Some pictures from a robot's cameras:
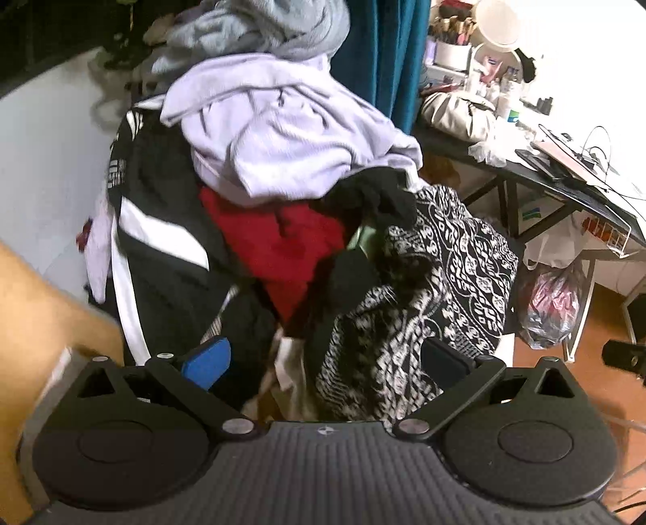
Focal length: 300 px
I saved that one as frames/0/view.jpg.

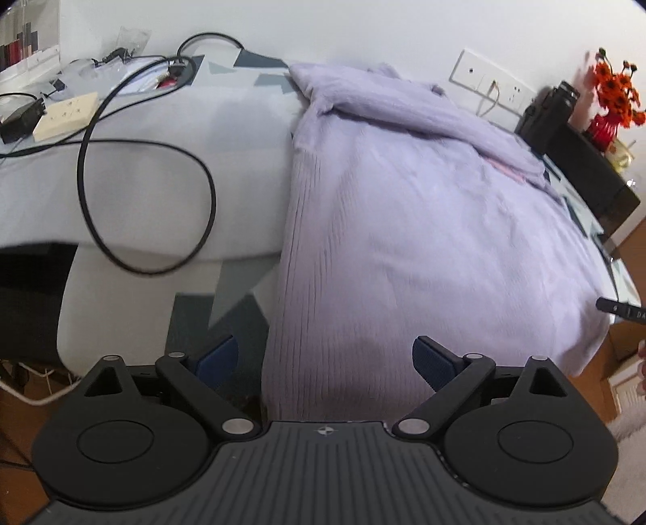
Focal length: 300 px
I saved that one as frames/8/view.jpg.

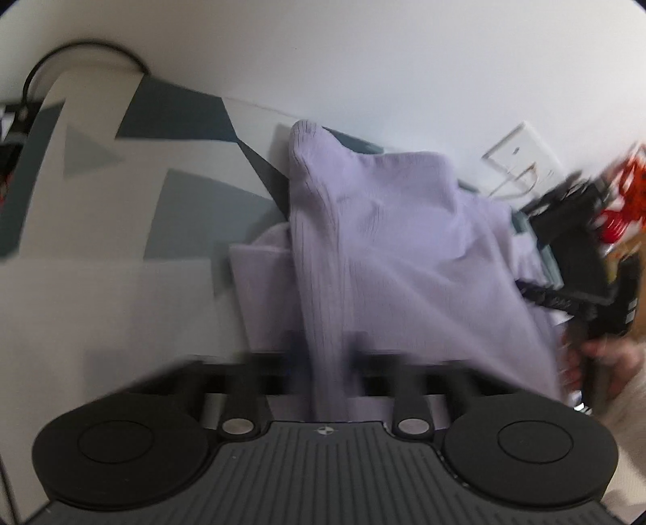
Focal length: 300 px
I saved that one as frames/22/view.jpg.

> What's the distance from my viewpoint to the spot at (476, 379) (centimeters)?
8.0 cm.
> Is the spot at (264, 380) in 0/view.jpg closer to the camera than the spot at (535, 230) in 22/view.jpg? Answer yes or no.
Yes.
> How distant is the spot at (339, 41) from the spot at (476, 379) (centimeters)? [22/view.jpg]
29.5 cm.
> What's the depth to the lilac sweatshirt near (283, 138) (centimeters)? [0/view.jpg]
35.7 cm.
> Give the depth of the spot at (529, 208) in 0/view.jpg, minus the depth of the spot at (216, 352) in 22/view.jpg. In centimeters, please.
88.9 cm.
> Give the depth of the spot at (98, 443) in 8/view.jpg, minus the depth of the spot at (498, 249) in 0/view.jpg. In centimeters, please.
-42.6 cm.
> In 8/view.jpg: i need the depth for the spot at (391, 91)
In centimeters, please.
39.6 cm.
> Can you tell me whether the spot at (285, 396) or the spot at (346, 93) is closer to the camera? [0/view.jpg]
The spot at (285, 396).
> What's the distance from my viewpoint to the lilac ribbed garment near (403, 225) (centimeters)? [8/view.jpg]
25.8 cm.
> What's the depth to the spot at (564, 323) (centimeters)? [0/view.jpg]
98.6 cm.
